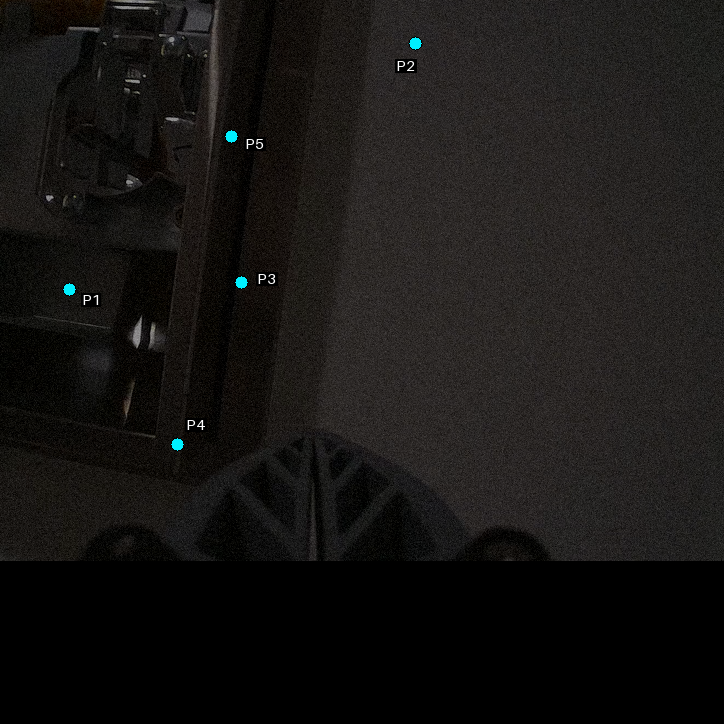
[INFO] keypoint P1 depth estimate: 23.5 centimeters
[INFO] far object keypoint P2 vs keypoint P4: keypoint P2
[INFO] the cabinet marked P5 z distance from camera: 22.3 centimeters
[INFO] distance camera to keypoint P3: 24.4 centimeters
